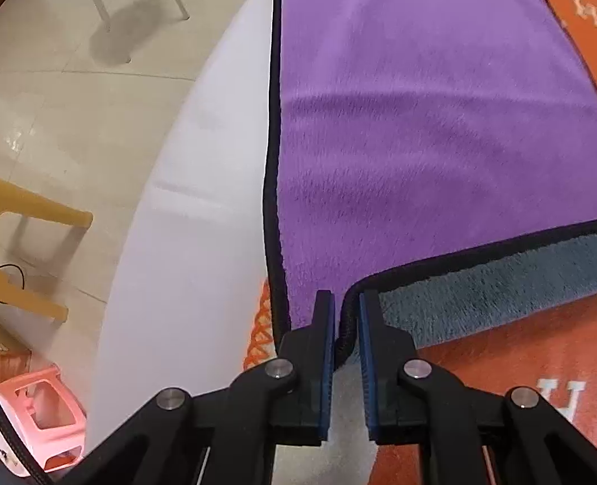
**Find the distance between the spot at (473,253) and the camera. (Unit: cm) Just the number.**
13.9

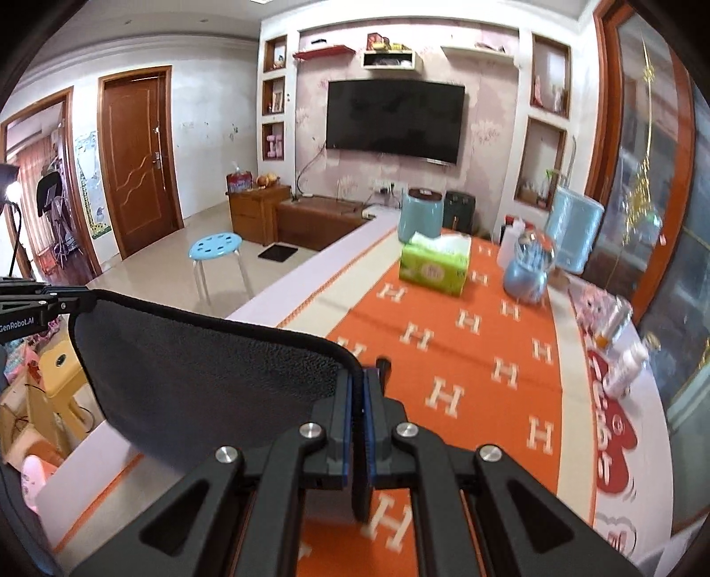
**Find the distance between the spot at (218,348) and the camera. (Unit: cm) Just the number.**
16.2

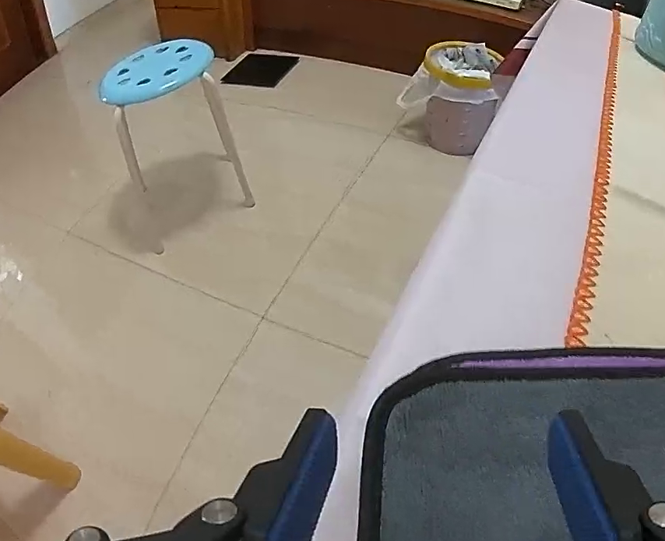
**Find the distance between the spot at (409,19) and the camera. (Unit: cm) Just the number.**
168.7

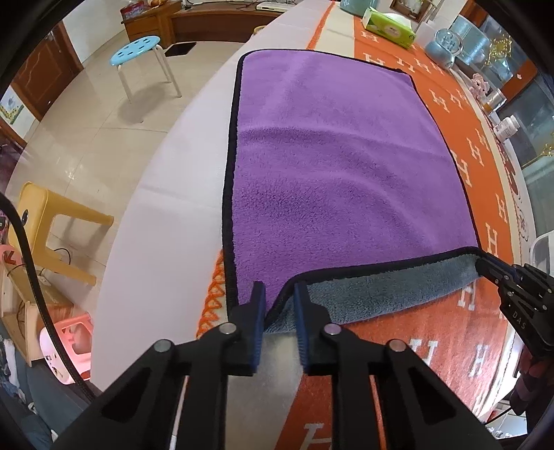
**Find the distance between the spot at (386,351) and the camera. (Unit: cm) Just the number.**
6.5

